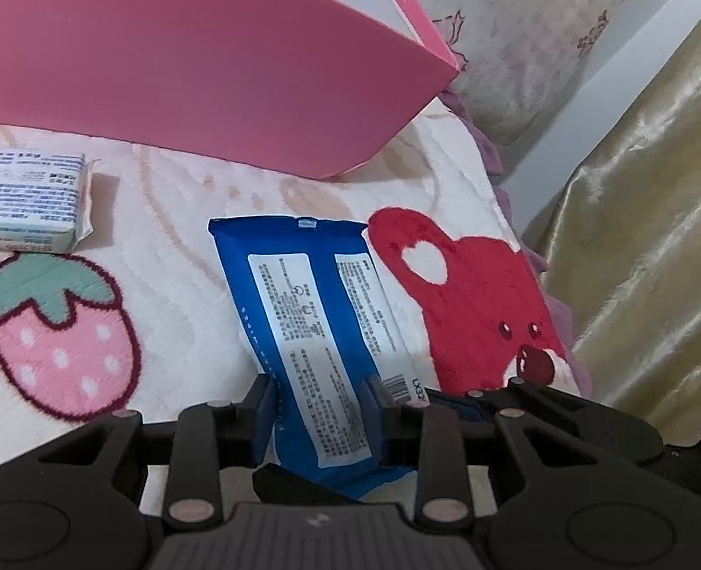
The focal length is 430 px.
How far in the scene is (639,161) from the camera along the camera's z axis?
0.501m

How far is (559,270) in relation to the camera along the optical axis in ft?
1.953

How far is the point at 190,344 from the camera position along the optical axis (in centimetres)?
16.7

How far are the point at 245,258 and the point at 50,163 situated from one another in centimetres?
9.3

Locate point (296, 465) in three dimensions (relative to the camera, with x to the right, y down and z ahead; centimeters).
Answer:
(-1.8, 6.4, 14.4)

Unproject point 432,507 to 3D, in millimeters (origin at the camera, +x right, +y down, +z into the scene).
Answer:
(14, 35, 62)

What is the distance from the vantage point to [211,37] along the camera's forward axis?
0.494 feet

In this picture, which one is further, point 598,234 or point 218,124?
point 598,234

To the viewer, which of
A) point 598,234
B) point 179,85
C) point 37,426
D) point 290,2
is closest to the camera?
point 37,426

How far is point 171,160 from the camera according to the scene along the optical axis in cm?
20.3

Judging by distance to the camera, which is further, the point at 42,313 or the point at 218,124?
the point at 218,124

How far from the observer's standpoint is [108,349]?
145 millimetres

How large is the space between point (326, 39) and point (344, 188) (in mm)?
116

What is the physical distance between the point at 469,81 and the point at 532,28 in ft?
0.346

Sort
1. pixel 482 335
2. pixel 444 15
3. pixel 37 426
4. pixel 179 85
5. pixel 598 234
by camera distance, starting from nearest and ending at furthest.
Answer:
1. pixel 37 426
2. pixel 179 85
3. pixel 482 335
4. pixel 444 15
5. pixel 598 234

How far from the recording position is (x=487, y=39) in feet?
1.317

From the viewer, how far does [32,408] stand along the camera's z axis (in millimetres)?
116

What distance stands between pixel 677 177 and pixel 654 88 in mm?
134

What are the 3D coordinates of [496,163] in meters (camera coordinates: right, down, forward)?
(0.148, -0.121, 0.406)

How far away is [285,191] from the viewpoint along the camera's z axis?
0.791 feet

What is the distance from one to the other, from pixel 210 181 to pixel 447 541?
0.663ft

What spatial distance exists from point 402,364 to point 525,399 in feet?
0.199

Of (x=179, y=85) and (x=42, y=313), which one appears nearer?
(x=42, y=313)
